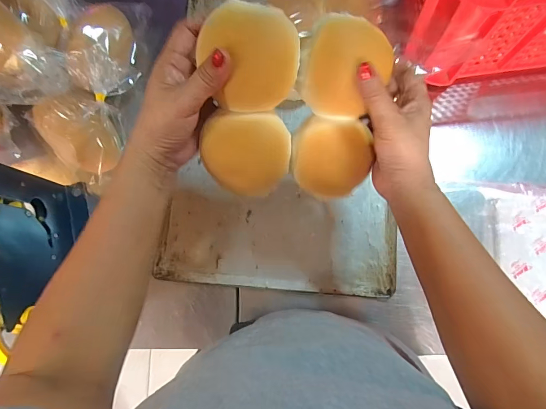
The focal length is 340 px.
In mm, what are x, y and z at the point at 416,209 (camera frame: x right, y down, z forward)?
(124, 5, 296)

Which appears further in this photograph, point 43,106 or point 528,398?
point 43,106

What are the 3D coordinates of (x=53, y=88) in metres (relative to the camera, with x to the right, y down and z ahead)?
(-0.301, -0.160, 0.484)

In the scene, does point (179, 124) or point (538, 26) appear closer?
point (179, 124)

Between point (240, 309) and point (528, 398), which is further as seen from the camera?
point (240, 309)

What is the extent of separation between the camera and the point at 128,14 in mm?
526

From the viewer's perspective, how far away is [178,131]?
0.987 feet

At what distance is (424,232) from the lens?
0.29m

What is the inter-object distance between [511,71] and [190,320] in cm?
57.5

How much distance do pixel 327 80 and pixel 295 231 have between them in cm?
22.7

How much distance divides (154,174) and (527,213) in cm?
44.1

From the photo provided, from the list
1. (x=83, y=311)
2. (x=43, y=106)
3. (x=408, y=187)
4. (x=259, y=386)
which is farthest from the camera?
(x=43, y=106)

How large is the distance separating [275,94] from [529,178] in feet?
1.31

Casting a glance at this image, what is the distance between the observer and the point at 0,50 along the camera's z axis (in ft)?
1.49

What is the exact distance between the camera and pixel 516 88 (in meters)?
0.49

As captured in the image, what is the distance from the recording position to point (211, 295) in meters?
0.47

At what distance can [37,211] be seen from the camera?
458 mm

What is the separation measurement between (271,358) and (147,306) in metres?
0.29

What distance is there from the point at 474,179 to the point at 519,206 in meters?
0.08

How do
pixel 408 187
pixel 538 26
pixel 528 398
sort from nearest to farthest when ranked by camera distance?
pixel 528 398
pixel 408 187
pixel 538 26

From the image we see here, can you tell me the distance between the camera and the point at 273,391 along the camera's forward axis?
0.650 feet

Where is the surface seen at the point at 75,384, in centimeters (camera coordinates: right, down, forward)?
(-14.5, 13.3, 25.8)

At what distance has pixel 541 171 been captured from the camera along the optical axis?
0.47m
